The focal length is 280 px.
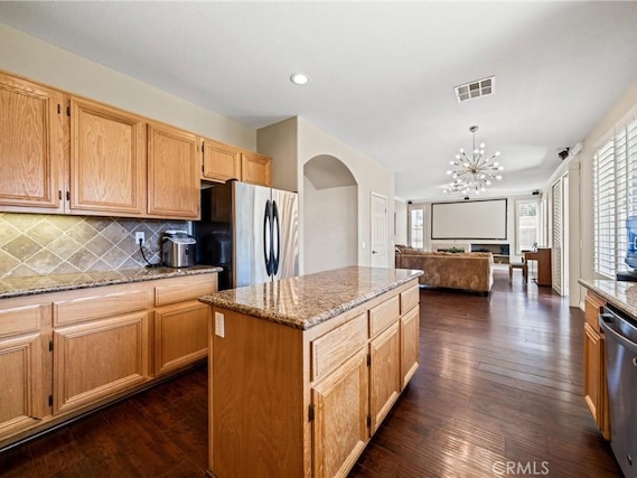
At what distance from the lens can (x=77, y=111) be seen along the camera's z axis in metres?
2.10

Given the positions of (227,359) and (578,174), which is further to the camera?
(578,174)

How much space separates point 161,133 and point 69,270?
135 cm

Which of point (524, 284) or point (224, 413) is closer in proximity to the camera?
point (224, 413)

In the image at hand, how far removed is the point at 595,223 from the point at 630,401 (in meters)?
3.66

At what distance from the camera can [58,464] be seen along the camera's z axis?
156 centimetres

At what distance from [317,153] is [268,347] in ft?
10.3

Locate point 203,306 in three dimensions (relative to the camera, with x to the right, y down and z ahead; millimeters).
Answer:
(-1044, 611, 2581)

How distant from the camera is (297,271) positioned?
3.31 m

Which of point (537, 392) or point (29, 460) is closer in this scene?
point (29, 460)

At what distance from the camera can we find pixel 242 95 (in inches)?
117

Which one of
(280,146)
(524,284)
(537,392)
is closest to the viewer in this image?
(537,392)

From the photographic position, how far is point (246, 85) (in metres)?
2.79

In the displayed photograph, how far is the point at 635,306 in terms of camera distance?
1.21 meters

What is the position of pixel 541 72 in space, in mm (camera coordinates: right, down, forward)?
(2036, -1522, 2494)

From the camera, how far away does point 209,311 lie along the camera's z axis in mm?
1380

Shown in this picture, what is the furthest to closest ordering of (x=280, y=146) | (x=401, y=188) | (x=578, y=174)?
(x=401, y=188) > (x=578, y=174) > (x=280, y=146)

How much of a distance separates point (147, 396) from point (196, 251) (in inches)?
53.5

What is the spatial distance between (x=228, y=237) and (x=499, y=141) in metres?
4.43

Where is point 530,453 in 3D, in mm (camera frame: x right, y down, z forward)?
(1182, 1199, 1526)

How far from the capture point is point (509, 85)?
2731 millimetres

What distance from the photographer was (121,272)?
2363 millimetres

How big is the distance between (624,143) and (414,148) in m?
2.51
